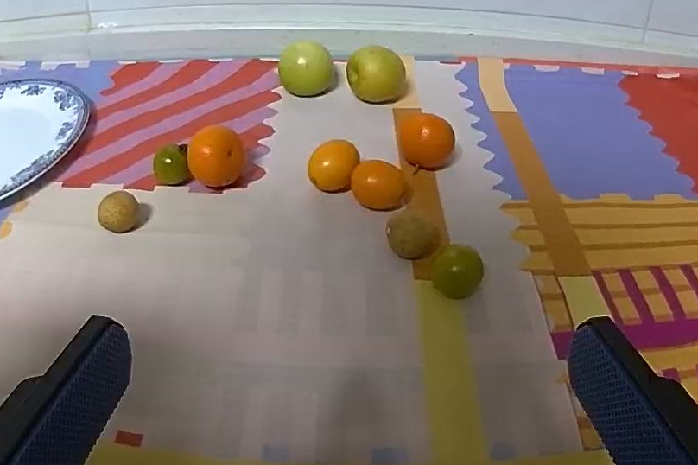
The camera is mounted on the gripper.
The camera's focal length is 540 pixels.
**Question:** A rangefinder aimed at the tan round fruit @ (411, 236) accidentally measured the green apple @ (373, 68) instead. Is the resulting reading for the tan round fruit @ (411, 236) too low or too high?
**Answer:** too high

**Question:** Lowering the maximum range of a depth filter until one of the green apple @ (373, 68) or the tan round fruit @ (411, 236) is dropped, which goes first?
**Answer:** the green apple

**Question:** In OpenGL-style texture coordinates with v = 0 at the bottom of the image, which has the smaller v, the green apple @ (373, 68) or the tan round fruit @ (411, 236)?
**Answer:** the tan round fruit

